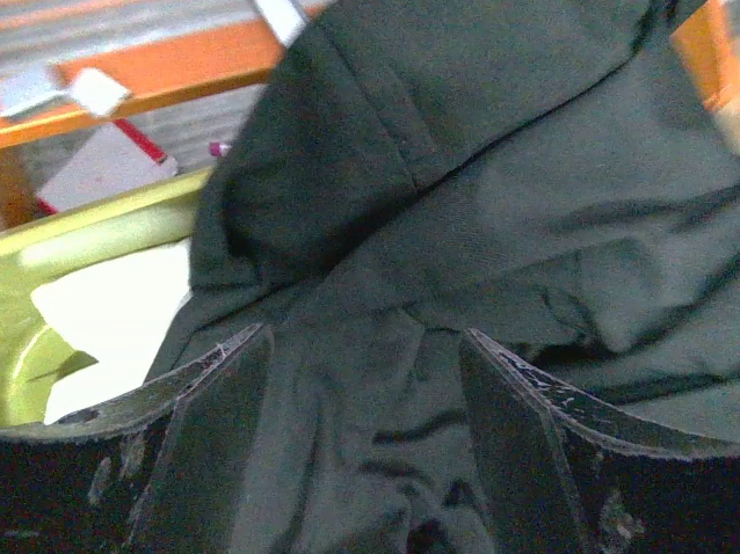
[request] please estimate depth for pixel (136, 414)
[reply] Around 85 mm.
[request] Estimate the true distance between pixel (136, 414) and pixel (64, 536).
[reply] Around 25 mm.
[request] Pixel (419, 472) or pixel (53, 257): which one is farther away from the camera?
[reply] Pixel (419, 472), I'd say.
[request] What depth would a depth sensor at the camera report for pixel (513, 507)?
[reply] 115 mm or so.
